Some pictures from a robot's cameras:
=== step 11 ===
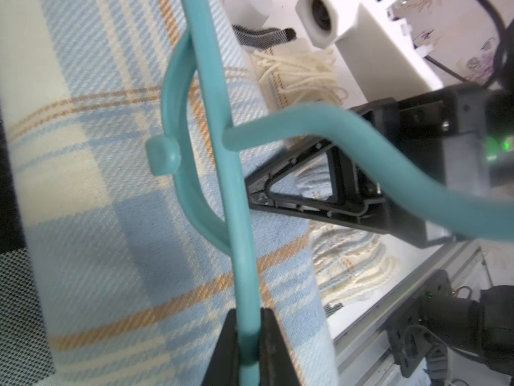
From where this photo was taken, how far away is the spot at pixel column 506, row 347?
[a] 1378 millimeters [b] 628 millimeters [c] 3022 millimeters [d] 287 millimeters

d

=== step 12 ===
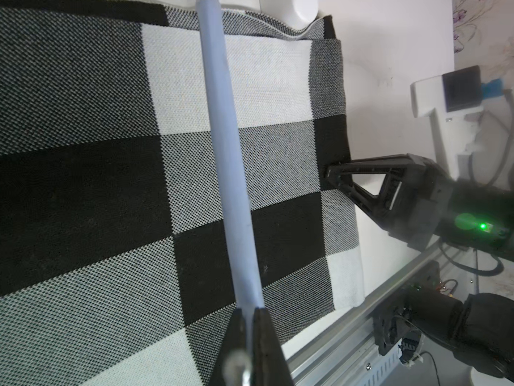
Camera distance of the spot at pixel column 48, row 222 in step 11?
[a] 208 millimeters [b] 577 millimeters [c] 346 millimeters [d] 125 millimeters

d

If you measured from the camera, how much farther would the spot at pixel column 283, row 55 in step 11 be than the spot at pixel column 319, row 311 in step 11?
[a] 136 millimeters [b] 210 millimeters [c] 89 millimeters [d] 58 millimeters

c

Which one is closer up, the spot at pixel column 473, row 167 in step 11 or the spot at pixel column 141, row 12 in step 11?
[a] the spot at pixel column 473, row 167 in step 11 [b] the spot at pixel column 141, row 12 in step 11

a

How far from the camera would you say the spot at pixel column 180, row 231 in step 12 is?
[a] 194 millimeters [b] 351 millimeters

a

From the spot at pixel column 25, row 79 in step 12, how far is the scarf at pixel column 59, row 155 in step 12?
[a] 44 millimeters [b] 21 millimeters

a

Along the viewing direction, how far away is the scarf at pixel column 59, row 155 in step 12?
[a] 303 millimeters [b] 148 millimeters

b

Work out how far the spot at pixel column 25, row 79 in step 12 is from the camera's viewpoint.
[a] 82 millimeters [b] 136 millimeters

b

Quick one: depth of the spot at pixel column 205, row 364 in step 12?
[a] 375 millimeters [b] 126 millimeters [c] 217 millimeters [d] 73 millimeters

c

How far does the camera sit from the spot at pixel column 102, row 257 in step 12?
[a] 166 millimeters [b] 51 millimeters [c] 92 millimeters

a

